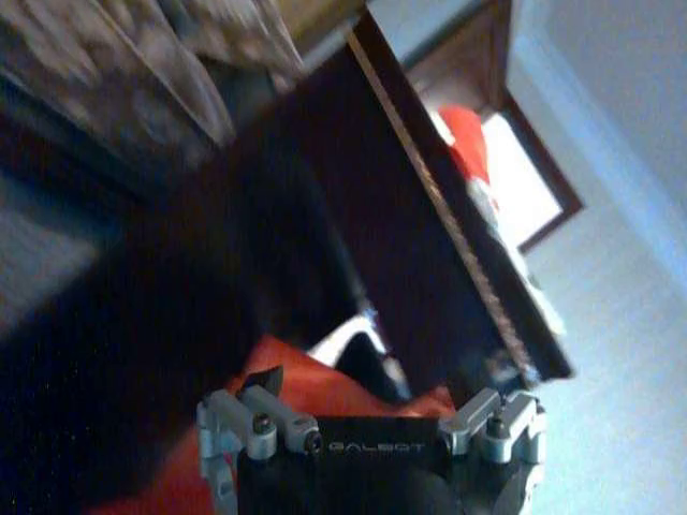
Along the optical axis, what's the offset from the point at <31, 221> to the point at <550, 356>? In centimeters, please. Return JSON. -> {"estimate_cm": -43.2}
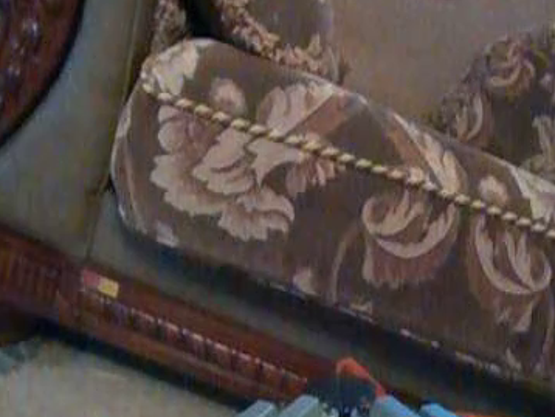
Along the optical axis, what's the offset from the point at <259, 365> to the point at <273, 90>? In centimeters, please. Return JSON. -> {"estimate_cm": -11.3}
